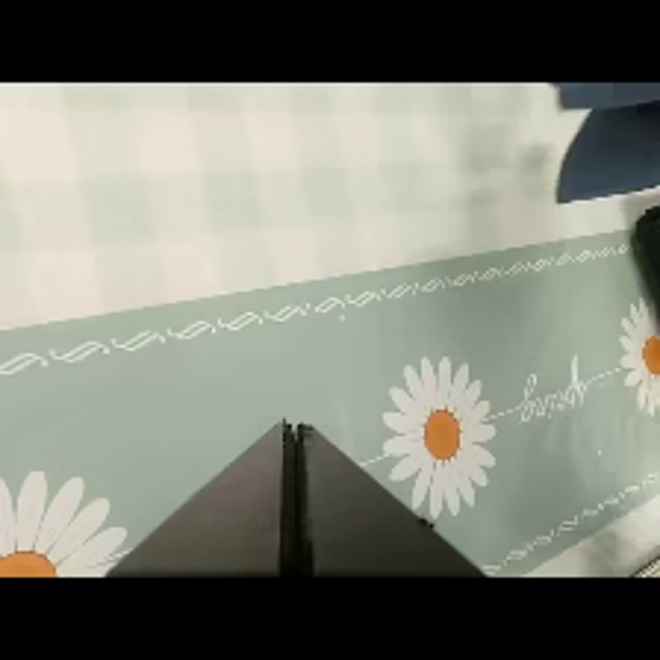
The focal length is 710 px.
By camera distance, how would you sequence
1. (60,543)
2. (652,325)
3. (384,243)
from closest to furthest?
1. (60,543)
2. (384,243)
3. (652,325)

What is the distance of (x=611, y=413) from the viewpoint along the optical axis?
666mm

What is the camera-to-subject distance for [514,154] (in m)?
0.624

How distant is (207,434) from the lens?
428 mm

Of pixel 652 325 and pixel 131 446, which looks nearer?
pixel 131 446

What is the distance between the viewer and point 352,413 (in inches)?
19.38

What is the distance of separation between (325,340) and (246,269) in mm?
75

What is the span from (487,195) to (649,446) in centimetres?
30.7

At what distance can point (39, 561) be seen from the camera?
0.365 meters

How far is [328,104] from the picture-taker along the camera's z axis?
20.10 inches

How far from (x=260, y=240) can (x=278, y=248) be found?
14 millimetres

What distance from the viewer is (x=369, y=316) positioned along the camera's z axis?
511 millimetres

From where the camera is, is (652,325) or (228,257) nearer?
(228,257)

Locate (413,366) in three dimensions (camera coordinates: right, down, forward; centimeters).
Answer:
(8.0, 1.9, 53.0)

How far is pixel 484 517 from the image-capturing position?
555mm

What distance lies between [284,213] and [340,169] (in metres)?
0.063

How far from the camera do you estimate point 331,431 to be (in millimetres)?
480

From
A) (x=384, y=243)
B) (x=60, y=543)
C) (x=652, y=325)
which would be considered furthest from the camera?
(x=652, y=325)

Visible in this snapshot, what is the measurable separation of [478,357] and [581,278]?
16.5 centimetres

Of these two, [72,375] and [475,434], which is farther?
[475,434]

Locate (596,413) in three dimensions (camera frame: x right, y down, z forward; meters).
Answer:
(0.266, 0.067, 0.652)

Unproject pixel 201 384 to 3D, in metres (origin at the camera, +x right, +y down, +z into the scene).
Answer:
(-0.064, 0.026, 0.429)

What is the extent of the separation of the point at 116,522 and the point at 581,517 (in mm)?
422
